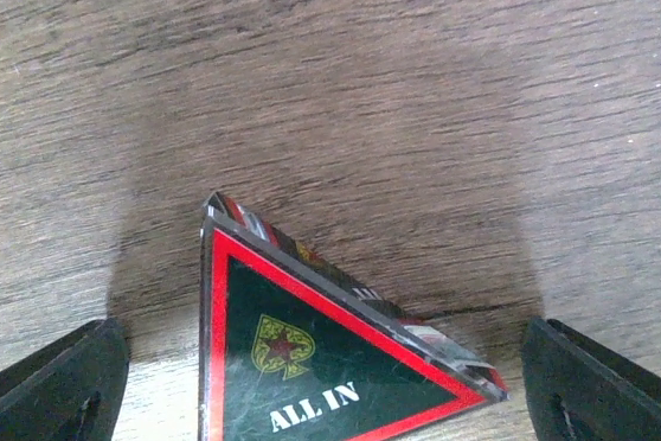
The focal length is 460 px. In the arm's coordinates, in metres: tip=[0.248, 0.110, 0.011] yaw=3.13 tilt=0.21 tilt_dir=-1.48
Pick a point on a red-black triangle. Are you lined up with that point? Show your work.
Red-black triangle: pixel (361, 390)
Where the gripper would land: (323, 349)
Offset right in the image ≈ 0.007 m
Offset up in the image ≈ -0.004 m
Image right, in the arm's axes = (cos(yaw), sin(yaw)) = (cos(3.13), sin(3.13)) = (-1.000, 0.012)
Image up, in the arm's axes = (-sin(yaw), cos(yaw)) = (-0.012, -1.000)
Move = offset right · image right + offset up · image up = 0.007 · (-1.000, 0.012) + (-0.004) · (-0.012, -1.000) = (-0.007, 0.004) m
Target = tip + move = (0.248, 0.110) + (-0.007, 0.004) = (0.241, 0.114) m
Length of the move = √((-0.007)² + 0.004²) = 0.008 m
Lined up (within 0.02 m)? 0.008 < 0.02, so yes
